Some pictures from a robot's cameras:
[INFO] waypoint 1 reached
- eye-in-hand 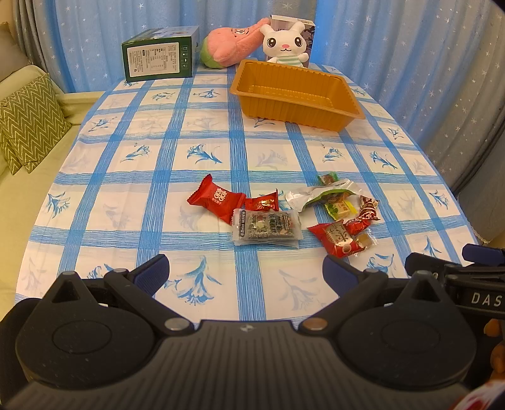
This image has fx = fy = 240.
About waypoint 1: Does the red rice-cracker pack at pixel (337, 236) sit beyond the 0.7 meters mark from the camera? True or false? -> false
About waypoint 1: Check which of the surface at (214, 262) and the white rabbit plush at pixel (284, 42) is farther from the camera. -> white rabbit plush at pixel (284, 42)
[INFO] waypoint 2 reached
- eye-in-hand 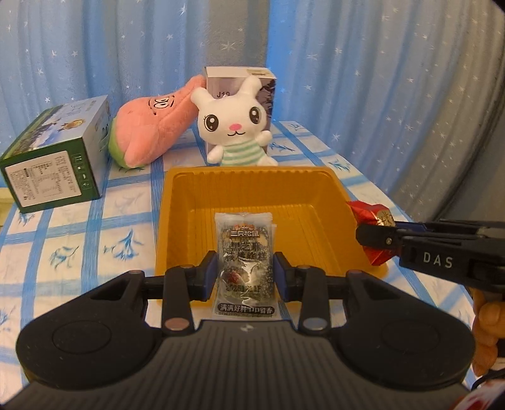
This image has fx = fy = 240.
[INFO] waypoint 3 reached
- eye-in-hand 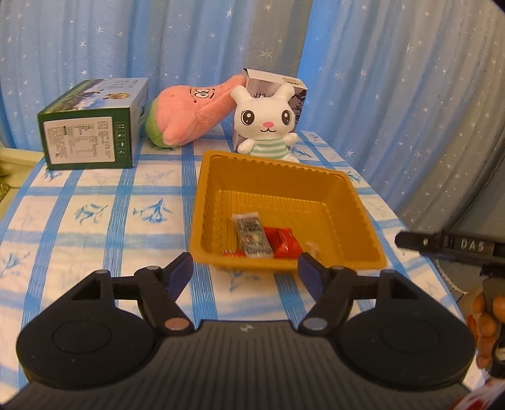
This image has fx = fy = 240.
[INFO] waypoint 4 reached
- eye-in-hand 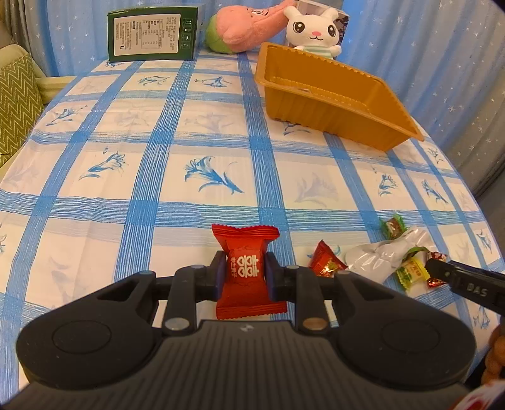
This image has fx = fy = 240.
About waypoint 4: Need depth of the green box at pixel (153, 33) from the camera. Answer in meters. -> 0.375
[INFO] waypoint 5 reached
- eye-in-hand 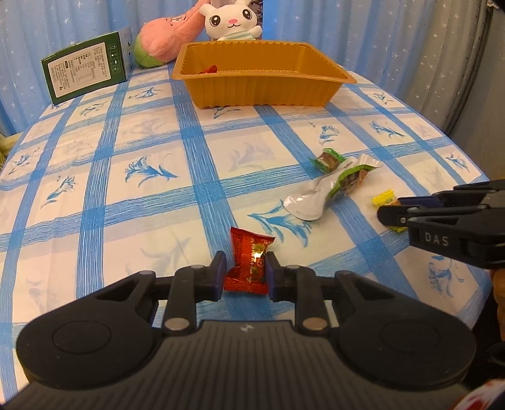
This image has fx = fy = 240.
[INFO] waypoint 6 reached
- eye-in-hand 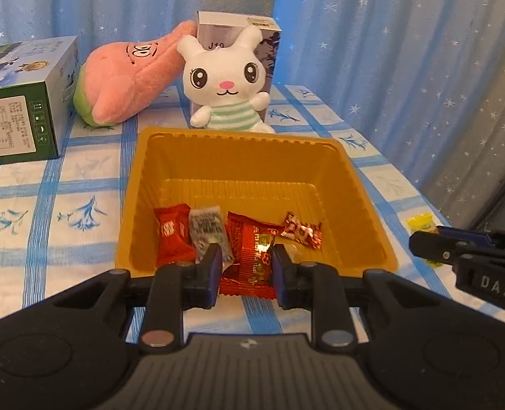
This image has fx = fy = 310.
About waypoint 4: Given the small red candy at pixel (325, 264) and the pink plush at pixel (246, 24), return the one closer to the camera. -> small red candy
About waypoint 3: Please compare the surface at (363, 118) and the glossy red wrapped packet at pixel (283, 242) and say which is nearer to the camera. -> glossy red wrapped packet at pixel (283, 242)
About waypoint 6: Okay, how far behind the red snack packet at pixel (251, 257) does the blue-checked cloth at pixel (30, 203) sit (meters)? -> 0.174
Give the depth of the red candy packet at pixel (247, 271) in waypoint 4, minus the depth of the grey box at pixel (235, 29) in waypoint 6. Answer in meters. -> -0.277
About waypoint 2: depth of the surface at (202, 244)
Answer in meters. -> 0.327
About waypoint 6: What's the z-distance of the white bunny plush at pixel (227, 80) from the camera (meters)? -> 0.395
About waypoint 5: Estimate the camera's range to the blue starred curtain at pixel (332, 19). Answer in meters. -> 0.630
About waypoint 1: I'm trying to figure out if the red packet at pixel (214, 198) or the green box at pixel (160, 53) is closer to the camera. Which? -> red packet
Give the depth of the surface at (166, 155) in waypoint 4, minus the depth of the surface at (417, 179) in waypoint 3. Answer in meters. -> -0.657
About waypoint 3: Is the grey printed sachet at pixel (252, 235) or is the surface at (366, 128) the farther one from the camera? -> surface at (366, 128)
